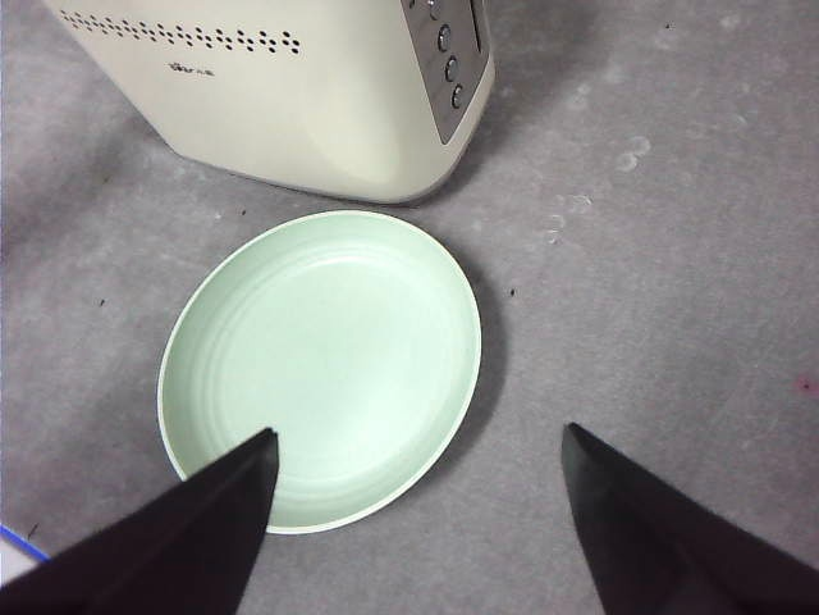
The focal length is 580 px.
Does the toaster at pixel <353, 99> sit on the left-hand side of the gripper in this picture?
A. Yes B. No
A.

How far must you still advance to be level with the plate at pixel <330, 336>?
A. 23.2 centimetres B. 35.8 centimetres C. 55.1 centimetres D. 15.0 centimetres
A.

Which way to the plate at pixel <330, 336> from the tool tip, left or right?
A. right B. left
B.

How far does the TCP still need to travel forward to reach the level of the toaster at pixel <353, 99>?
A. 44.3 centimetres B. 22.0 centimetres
B.

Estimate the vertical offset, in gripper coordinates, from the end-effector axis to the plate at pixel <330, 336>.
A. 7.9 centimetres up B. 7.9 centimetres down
B.

